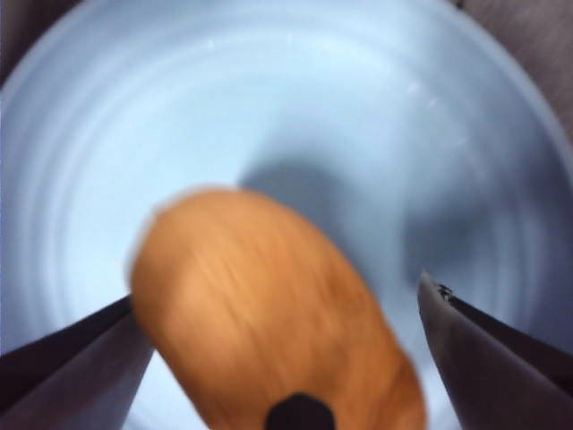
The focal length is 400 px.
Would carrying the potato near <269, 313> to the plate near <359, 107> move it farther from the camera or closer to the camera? farther
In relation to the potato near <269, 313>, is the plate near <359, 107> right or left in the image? right
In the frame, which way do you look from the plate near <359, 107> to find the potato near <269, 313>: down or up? down
